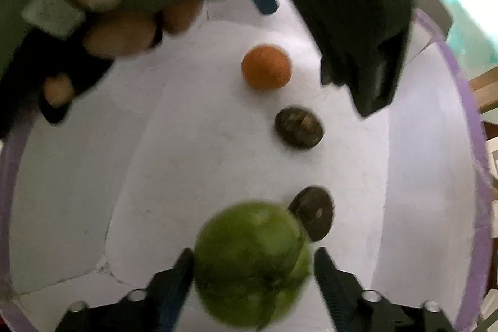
| the green fruit est. width | 1.9 in |
| the green fruit z-depth | 3.2 in |
